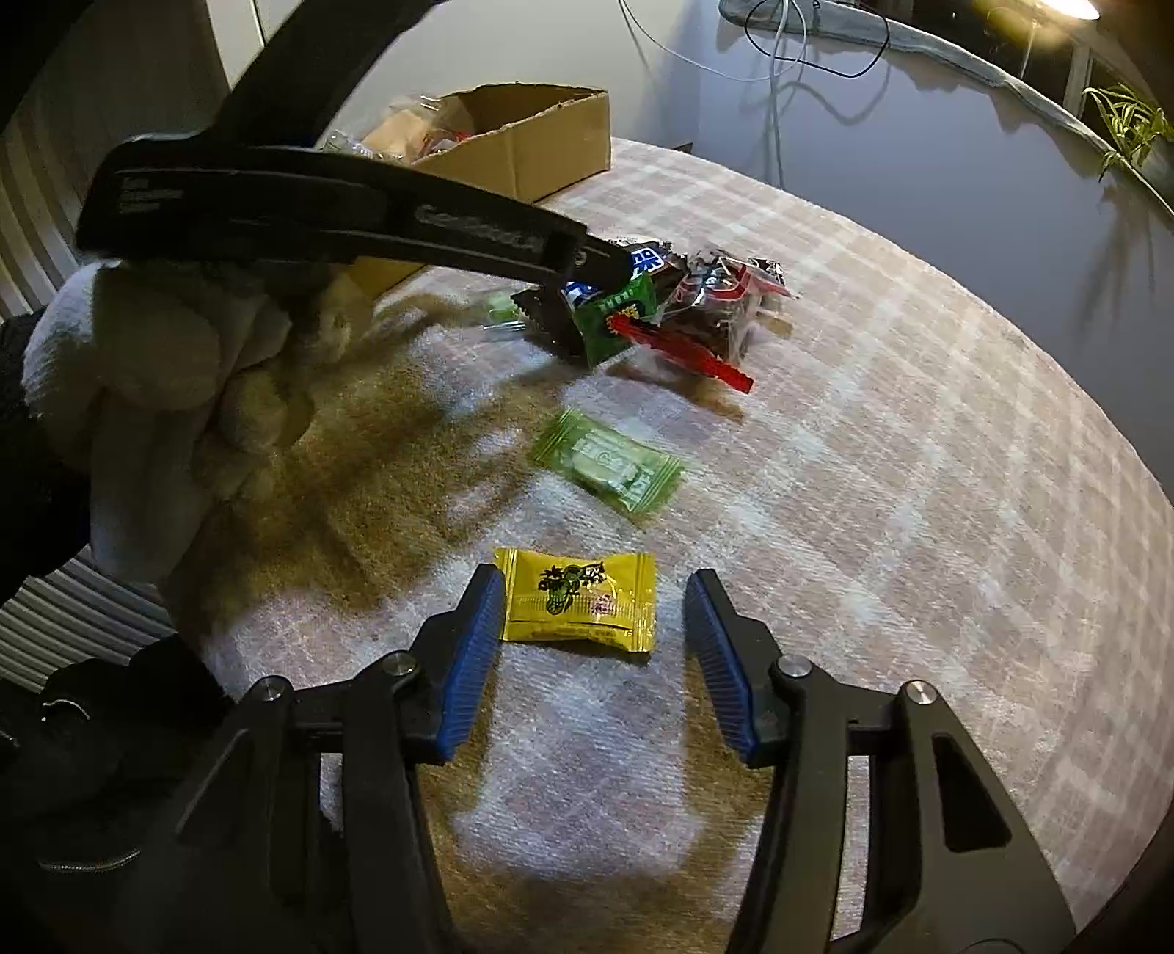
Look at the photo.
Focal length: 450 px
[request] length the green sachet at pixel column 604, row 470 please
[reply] Tip to tip, the green sachet at pixel column 604, row 470 measures about 48 millimetres.
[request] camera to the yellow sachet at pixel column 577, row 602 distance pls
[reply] The photo places the yellow sachet at pixel column 577, row 602 at a depth of 117 millimetres.
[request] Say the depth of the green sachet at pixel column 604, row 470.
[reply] The range from the camera to the green sachet at pixel column 604, row 470 is 141 millimetres.
